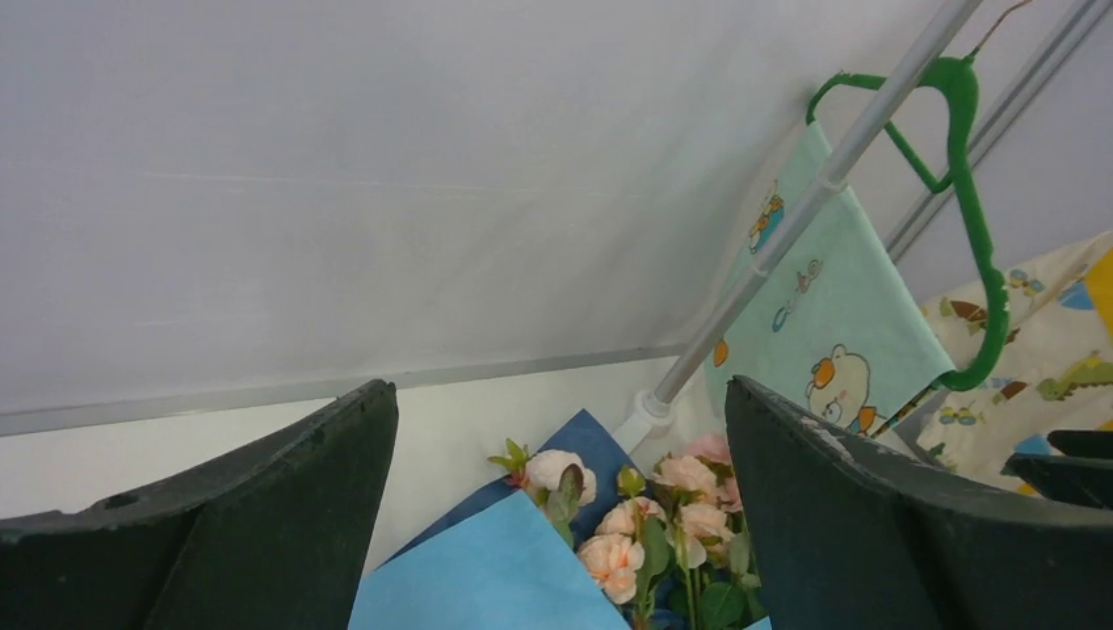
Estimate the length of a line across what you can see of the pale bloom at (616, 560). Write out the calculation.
Actual size ~ 5.4 cm
Opposite edges: (599, 535), (636, 589)
Apparent size = sqrt((636 - 599)**2 + (589 - 535)**2) = 65 px
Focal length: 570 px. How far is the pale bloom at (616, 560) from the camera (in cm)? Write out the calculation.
Depth = focal length * actual size / apparent size = 570 * 5.4 / 65 = 47.4 cm
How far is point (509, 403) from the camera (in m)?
0.67
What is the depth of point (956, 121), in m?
0.39
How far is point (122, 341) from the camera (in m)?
0.49
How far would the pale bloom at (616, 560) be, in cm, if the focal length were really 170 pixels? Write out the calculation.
Depth = focal length * actual size / apparent size = 170 * 5.4 / 65 = 14.1 cm
